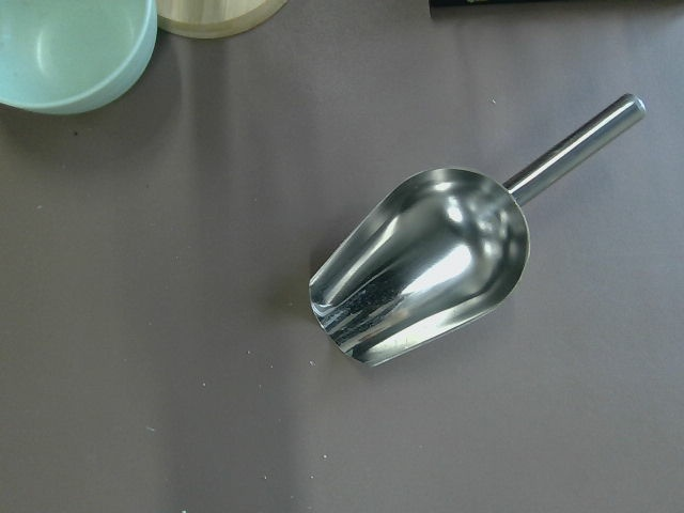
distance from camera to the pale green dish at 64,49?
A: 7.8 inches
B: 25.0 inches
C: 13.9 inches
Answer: C
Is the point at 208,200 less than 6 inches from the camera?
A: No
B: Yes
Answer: A
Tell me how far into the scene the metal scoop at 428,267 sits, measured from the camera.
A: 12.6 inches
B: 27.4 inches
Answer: A
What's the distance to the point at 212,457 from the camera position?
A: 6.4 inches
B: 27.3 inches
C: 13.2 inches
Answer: C
